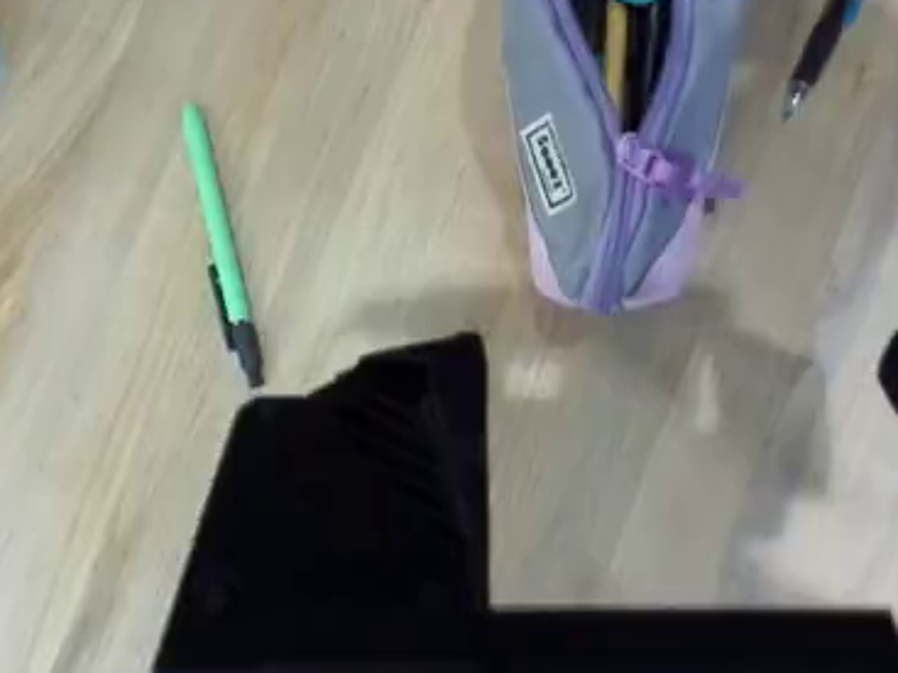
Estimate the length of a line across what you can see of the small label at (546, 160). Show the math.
Real size ~ 3.7 cm
Endpoints: (534, 124), (562, 205)
Apparent size = sqrt((562 - 534)**2 + (205 - 124)**2) = 86 px
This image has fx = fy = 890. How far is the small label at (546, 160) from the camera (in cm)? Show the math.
Distance from the camera = focal length * real size / apparent size = 890 * 3.7 / 86 = 38.3 cm
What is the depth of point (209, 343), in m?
0.438
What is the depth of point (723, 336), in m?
0.421
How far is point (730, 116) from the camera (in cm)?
43.1
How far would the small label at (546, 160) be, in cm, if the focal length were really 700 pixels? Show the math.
Distance from the camera = focal length * real size / apparent size = 700 * 3.7 / 86 = 30.1 cm
